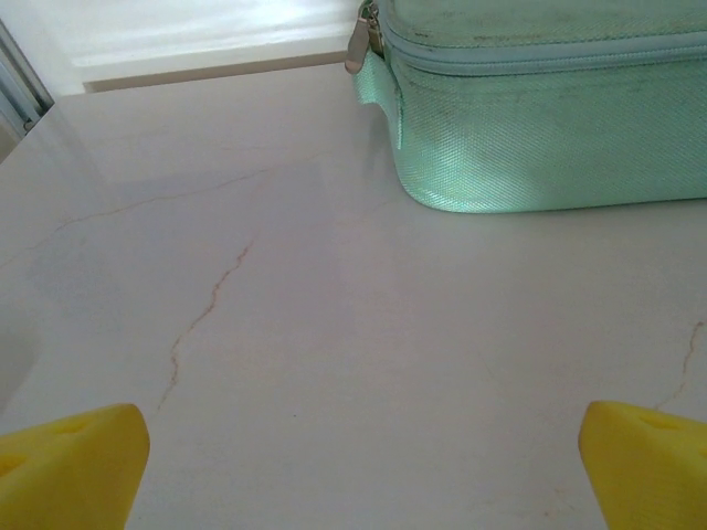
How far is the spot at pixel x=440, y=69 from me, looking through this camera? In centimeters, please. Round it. 18 cm
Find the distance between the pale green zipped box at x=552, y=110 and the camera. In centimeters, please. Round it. 19 cm
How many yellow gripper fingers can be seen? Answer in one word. Two
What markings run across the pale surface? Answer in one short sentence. Thin, jagged brownish lines like marble veins run across it.
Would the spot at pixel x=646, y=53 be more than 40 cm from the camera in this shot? No
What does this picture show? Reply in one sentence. A pale green zipped fabric case sits on a glossy white surface with brownish veins, with the tips of a gripper's yellow fingers at the lower corners.
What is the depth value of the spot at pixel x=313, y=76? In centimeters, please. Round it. 37 cm
